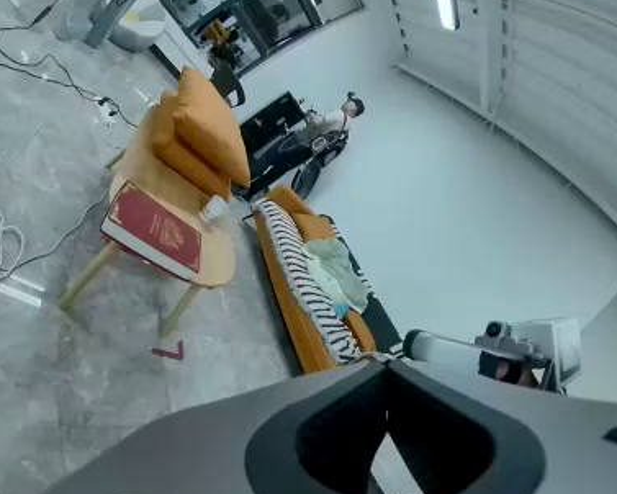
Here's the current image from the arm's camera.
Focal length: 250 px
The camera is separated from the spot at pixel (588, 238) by 1.15 metres.
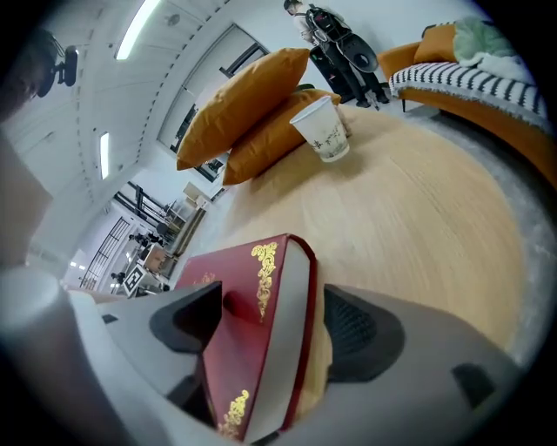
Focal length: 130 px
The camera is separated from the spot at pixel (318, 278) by 0.11 metres.
